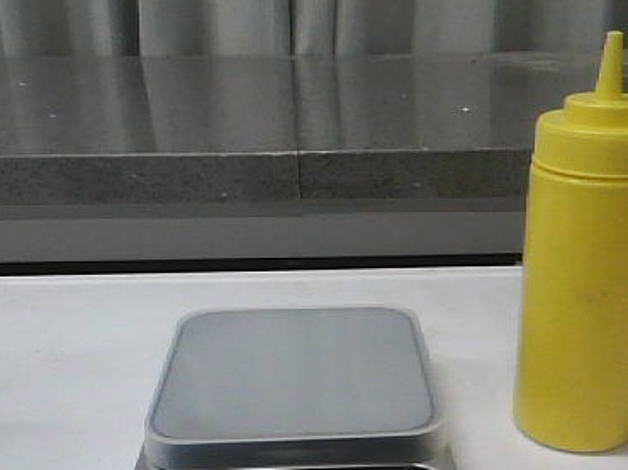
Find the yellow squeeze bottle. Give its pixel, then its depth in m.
(603, 165), 0.368 m
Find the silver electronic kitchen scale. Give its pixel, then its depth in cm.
(294, 462), 37.8 cm
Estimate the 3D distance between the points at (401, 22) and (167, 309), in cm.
80.5
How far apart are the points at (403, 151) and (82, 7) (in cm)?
86.5
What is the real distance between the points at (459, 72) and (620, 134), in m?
0.931
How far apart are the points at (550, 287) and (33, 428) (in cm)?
28.3
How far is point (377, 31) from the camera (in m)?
1.209
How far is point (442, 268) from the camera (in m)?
0.657
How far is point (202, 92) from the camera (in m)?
1.259
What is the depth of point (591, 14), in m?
1.211
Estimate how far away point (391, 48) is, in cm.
121.9
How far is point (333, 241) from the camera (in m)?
0.675
